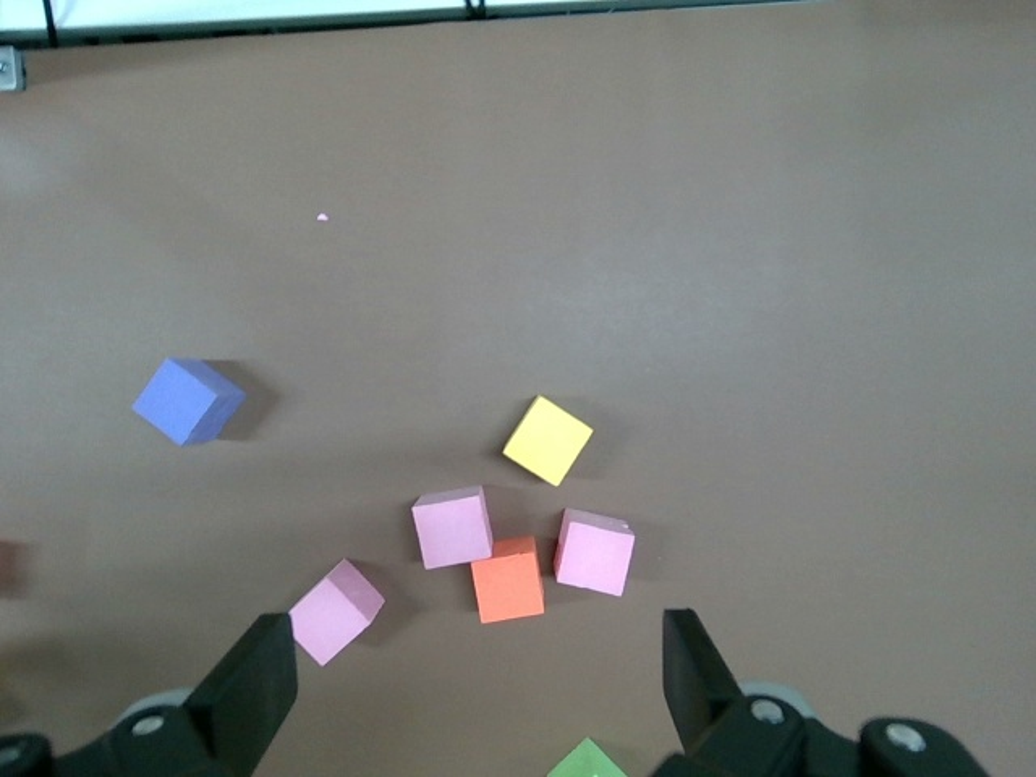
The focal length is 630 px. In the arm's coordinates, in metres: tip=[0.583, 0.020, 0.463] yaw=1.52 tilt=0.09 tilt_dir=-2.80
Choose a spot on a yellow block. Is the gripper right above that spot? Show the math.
Yellow block: pixel (547, 437)
Where the gripper would land: (522, 442)
Gap right in the image ~ 0.024 m
Gap up in the image ~ 0.004 m
Image right, in the arm's axes = (cos(yaw), sin(yaw)) = (cos(1.52), sin(1.52)) = (0.051, 0.999)
Image up, in the arm's axes = (-sin(yaw), cos(yaw)) = (-0.999, 0.051)
Move = gap right * image right + gap up * image up = 0.024 * (0.051, 0.999) + 0.004 * (-0.999, 0.051) = (-0.003, 0.024) m
Goal = tip + move = (0.583, 0.020) + (-0.003, 0.024) = (0.580, 0.044) m
Distance to move = sqrt((-0.003)**2 + 0.024**2) = 0.024 m
Lined up (within 0.02 m)? 0.024 >= 0.02, so no
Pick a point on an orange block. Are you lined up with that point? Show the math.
Orange block: pixel (509, 583)
Where the gripper would land: (522, 442)
Gap right in the image ~ -0.013 m
Gap up in the image ~ -0.131 m
Image right, in the arm's axes = (cos(yaw), sin(yaw)) = (cos(1.52), sin(1.52)) = (0.051, 0.999)
Image up, in the arm's axes = (-sin(yaw), cos(yaw)) = (-0.999, 0.051)
Move = gap right * image right + gap up * image up = -0.013 * (0.051, 0.999) + (-0.131) * (-0.999, 0.051) = (0.130, -0.020) m
Goal = tip + move = (0.583, 0.020) + (0.130, -0.020) = (0.713, 0.000) m
Distance to move = sqrt(0.130**2 + (-0.020)**2) = 0.132 m
Lined up (within 0.02 m)? 0.132 >= 0.02, so no
